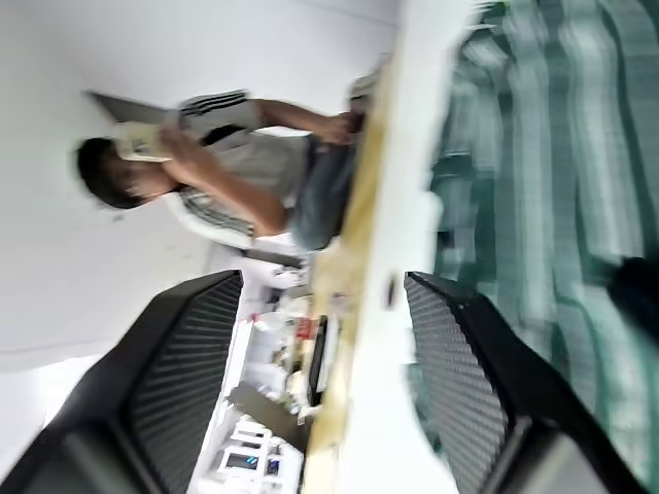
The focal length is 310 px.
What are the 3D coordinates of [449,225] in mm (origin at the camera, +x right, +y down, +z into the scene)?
(84, -26, 219)

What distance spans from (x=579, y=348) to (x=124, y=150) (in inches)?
32.93

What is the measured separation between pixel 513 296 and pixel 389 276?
0.207 metres

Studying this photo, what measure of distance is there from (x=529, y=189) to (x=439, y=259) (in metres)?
0.080

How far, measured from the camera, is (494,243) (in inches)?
6.90

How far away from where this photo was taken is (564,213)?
0.445 ft

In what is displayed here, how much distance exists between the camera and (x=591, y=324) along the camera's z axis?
0.114 meters

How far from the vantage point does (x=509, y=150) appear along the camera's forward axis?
6.99 inches

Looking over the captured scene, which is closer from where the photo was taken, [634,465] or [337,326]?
[634,465]

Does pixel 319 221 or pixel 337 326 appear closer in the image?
pixel 337 326

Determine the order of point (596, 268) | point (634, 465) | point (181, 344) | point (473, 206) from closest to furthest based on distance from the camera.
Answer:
point (181, 344) < point (634, 465) < point (596, 268) < point (473, 206)

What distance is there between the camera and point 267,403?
2.984 ft

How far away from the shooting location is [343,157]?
913 mm

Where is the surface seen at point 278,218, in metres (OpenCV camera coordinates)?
(-0.155, -0.136, 0.944)

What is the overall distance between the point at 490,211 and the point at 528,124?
48 mm

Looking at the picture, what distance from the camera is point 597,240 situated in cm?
11.8

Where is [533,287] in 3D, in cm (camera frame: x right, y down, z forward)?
(9.4, 1.1, 14.4)

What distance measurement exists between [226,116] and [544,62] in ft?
3.437

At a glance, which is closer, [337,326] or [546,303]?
[546,303]

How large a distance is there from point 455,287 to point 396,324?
0.782 feet

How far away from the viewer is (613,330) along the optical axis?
0.106 m

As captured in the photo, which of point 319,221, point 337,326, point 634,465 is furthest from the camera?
point 319,221

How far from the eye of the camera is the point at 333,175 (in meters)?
0.905
